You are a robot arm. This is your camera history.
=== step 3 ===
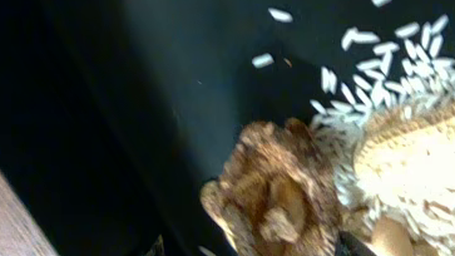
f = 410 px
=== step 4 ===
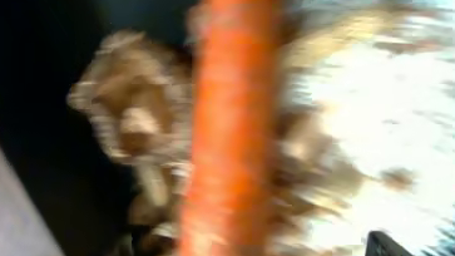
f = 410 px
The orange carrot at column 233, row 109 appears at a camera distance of 0.12 metres.
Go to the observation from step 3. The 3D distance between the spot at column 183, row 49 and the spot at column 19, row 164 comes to 0.05 metres.
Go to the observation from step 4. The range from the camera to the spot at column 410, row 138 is 0.14 metres.
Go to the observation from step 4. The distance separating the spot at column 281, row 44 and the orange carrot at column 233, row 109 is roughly 0.03 metres.
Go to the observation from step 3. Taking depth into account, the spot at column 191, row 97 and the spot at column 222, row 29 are 0.02 metres apart.
